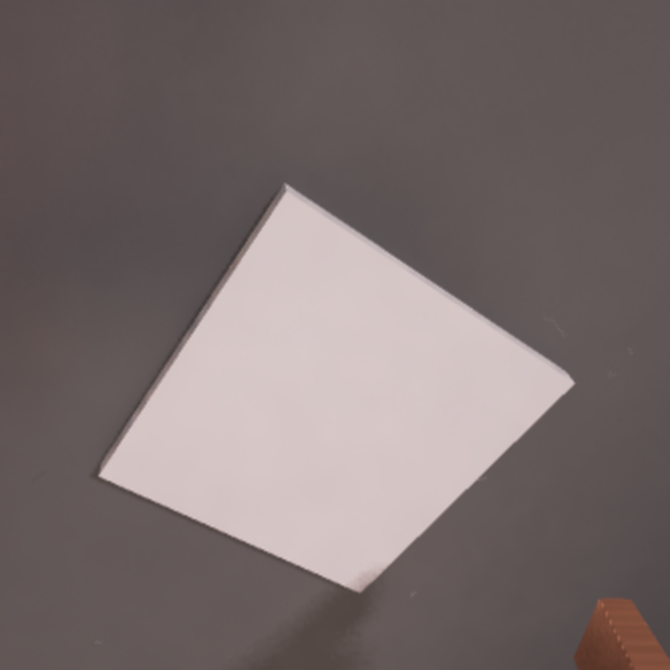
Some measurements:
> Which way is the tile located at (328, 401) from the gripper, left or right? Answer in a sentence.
Relative to my fingers, the tile located at (328, 401) is on my right.
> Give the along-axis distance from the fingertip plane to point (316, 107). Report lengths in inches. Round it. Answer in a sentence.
Ignoring sideways offset, point (316, 107) is ahead of the fingertips along the gripper's pointing direction by 2 in.
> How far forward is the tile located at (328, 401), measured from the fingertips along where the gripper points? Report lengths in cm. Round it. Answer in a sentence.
The tile located at (328, 401) lies ahead of the gripper tips, along the gripper axis, by 4 cm.
